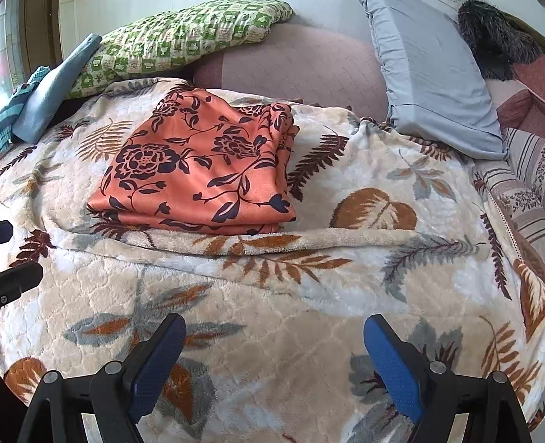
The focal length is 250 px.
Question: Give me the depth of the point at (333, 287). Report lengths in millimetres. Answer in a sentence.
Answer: The estimated depth of the point at (333, 287) from the camera is 238 mm.

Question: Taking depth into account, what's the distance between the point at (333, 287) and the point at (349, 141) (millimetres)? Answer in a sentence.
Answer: Measured point to point, the point at (333, 287) and the point at (349, 141) are 316 mm apart.

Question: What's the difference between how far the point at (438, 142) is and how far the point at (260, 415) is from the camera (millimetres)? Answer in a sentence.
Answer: The point at (438, 142) is more remote from the camera than the point at (260, 415) by 346 mm.

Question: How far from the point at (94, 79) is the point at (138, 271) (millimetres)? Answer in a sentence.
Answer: Going straight from the point at (138, 271) to the point at (94, 79) covers 606 mm.

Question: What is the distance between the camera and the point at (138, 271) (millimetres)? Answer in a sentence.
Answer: Along the camera's viewing axis, the point at (138, 271) is 215 mm out.

